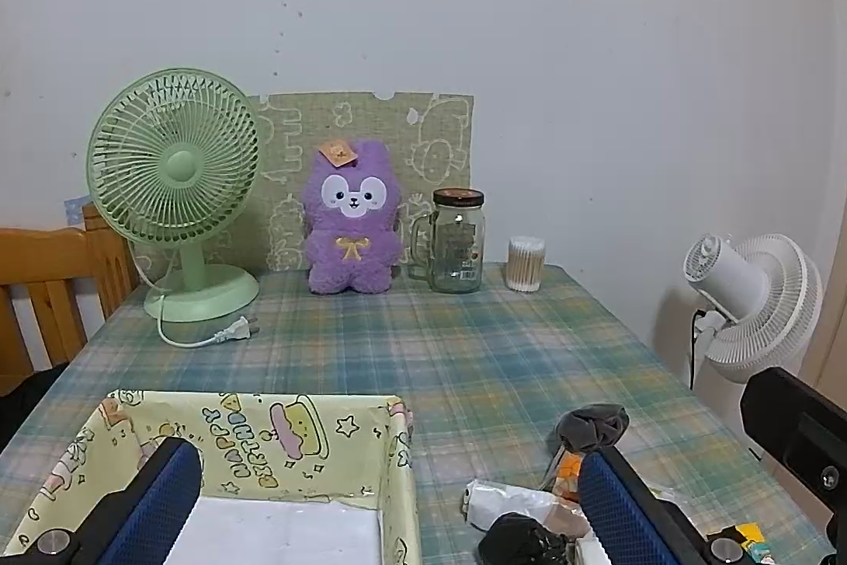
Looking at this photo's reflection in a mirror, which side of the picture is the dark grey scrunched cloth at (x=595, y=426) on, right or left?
left
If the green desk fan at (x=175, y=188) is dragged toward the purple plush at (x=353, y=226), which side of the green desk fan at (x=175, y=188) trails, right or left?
left
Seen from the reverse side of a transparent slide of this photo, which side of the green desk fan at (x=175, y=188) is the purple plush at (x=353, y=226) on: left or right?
left
